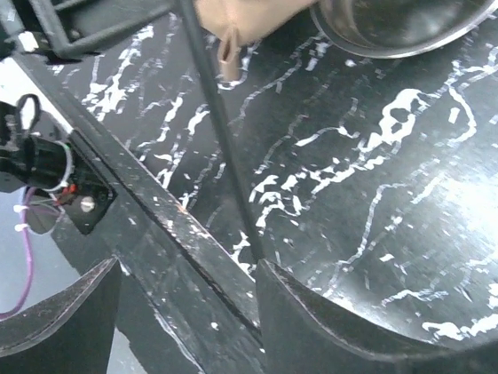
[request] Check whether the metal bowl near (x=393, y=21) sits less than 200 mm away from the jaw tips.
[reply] No.
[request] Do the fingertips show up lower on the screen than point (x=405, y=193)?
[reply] Yes.
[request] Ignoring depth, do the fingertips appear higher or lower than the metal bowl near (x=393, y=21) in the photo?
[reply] Lower.
